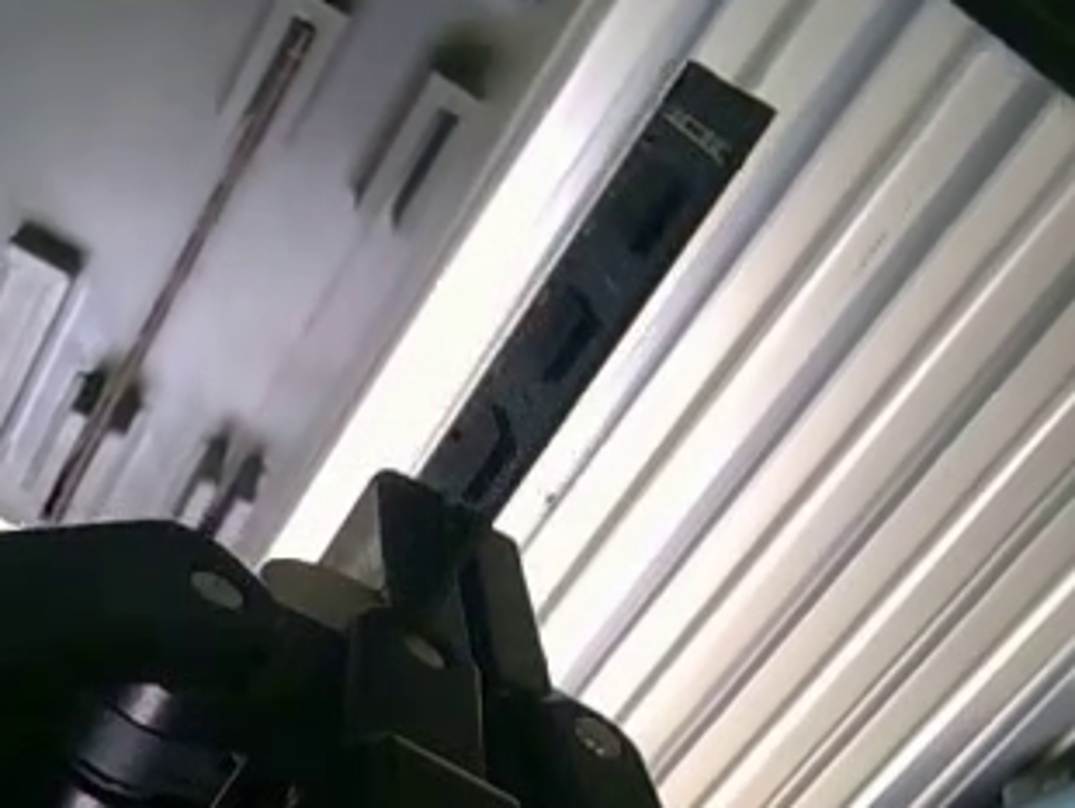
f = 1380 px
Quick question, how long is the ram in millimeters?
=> about 51 mm
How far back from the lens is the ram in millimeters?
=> about 142 mm
